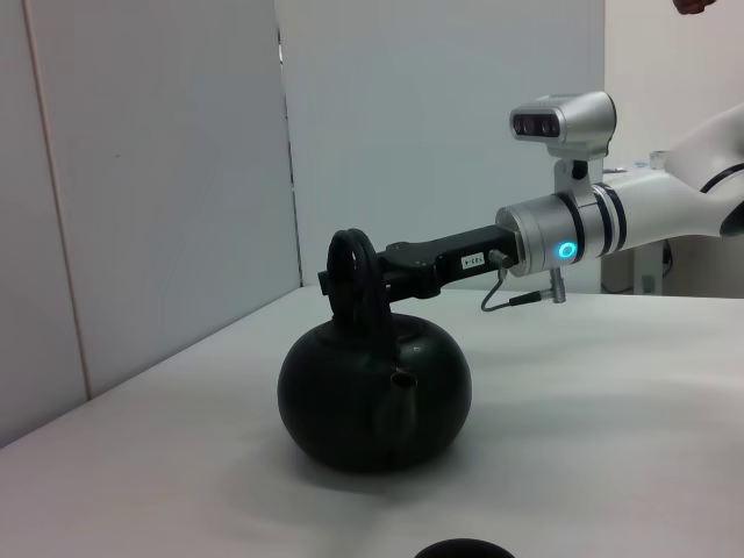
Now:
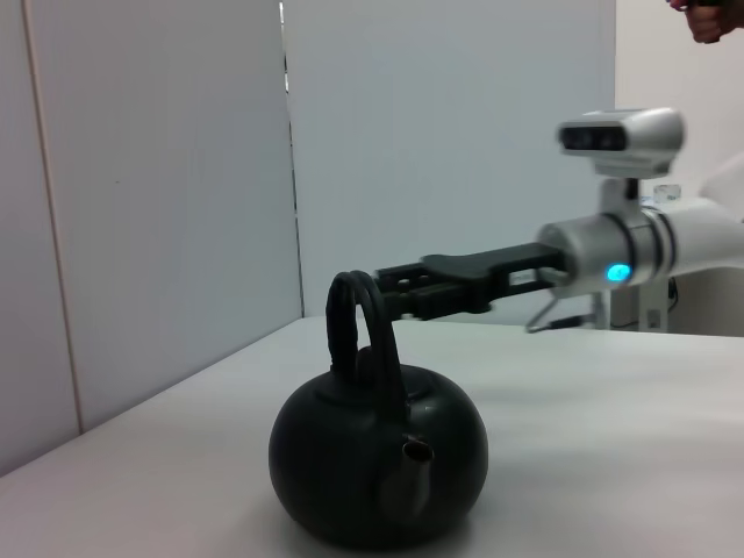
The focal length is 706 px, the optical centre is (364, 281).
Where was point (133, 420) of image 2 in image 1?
[138, 386]
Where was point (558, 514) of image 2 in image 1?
[543, 464]
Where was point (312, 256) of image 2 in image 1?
[309, 226]
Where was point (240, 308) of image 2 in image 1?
[239, 278]
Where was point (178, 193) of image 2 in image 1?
[176, 166]
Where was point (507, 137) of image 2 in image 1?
[499, 105]
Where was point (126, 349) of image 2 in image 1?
[130, 318]
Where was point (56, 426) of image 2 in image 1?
[65, 392]
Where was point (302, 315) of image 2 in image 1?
[301, 285]
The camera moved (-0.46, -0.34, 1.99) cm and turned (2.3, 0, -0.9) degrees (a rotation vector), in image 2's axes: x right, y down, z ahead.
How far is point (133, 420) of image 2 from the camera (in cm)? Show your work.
Match in image 1: (138, 386)
Lens distortion: small
Without the rotation = (138, 386) rotated by (-2.3, 0, 0.9) degrees = (135, 412)
Shift in y = 412 − 420 = -8 px, too small to triangulate
Depth by eye ≈ 64.0 cm
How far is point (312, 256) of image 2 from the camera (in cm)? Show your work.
Match in image 1: (309, 226)
Lens distortion: small
Without the rotation = (309, 226) rotated by (-2.3, 0, 0.9) degrees = (310, 254)
Shift in x = 310 − 312 = -2 px, too small to triangulate
Depth by eye ≈ 96.2 cm
